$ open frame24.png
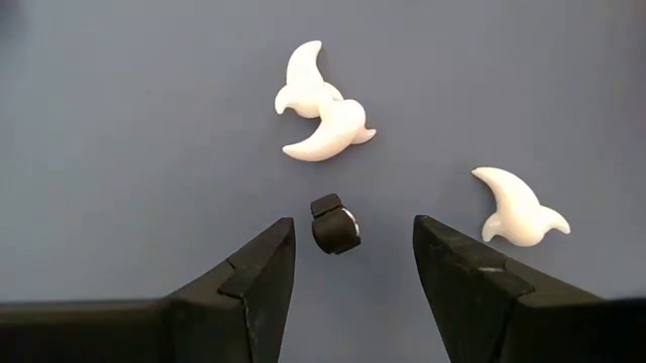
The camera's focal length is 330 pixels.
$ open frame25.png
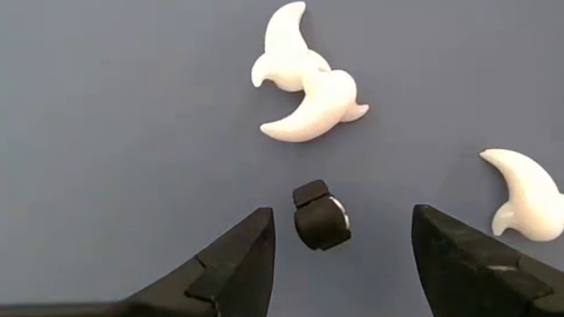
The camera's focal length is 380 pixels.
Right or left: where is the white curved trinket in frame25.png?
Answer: right
